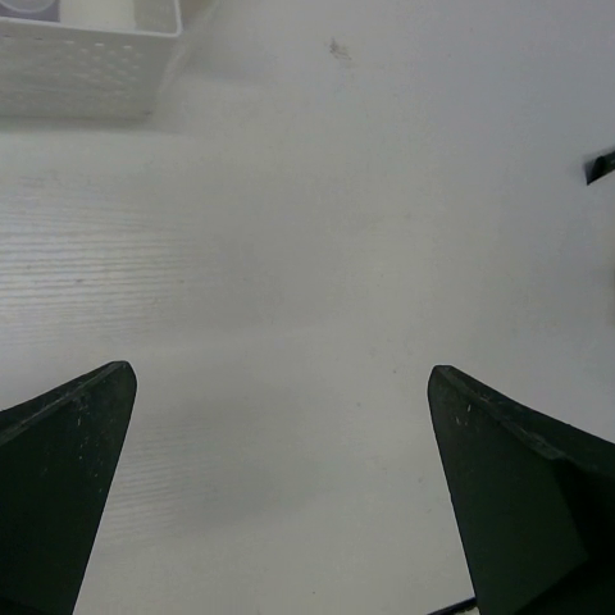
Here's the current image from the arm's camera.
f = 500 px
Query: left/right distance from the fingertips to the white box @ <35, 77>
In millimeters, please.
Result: 125 to the left
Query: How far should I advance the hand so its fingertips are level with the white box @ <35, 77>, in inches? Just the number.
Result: 6.3
